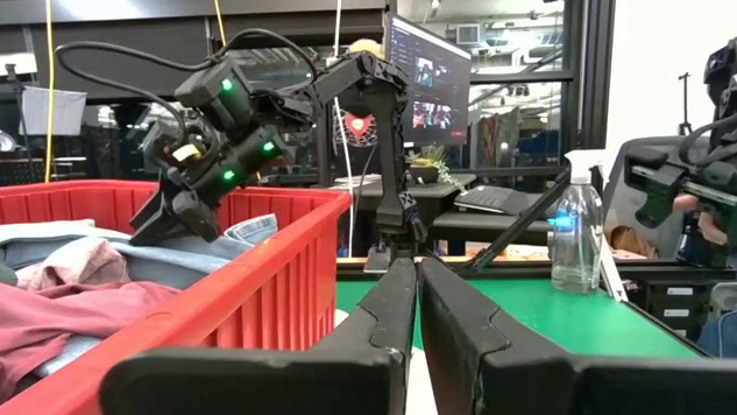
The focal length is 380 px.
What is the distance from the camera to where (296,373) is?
0.115ft

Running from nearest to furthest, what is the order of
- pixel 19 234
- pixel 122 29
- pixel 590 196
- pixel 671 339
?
pixel 19 234
pixel 671 339
pixel 590 196
pixel 122 29

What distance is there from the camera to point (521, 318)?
1.914 ft

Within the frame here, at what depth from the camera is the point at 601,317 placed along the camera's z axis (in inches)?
22.87

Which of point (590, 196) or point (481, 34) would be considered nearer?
point (590, 196)

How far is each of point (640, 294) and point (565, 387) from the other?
2.875 ft

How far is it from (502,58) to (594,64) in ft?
11.567

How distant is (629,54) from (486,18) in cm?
139.4

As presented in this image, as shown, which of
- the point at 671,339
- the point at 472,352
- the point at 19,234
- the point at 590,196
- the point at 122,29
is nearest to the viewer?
the point at 472,352

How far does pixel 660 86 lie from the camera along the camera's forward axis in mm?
3143

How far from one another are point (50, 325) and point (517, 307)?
1.982 feet

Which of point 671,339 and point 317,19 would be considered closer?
point 671,339

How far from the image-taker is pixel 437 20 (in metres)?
3.954

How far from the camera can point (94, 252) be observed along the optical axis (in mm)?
367

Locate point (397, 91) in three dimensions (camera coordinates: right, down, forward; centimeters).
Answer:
(5.3, -21.0, 68.5)

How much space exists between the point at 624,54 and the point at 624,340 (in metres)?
3.664

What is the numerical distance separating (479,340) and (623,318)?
654 mm

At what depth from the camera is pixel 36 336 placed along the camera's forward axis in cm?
23.6

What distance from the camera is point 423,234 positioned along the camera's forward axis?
0.766 m

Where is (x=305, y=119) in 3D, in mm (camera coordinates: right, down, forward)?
(-81, -112, 485)

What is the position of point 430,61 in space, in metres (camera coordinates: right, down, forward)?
(0.217, -0.513, 1.327)

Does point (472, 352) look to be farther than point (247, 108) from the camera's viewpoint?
No

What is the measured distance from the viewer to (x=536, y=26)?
3.889m
